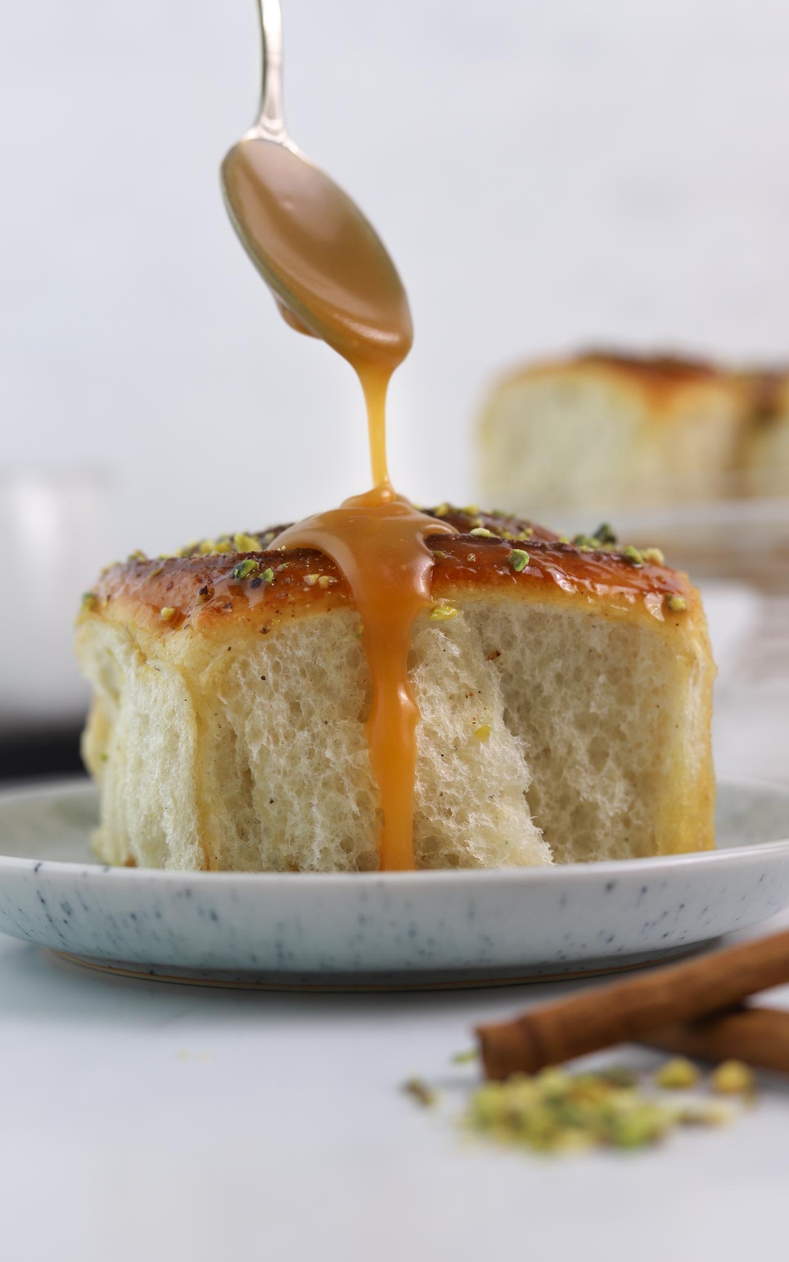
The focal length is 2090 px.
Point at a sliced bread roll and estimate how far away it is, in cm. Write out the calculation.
Pixel: (486, 681)
Endpoints: (92, 712), (708, 702)
Span in pixels = sqrt((708 - 92)**2 + (712 - 702)**2) = 616 px
Physical span ~ 9.5 cm
Depth = focal length * physical span / span in pixels = 2090 * 9.5 / 616 = 32.2 cm
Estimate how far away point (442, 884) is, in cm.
27.2
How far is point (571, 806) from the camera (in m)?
0.335
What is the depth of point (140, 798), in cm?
34.0
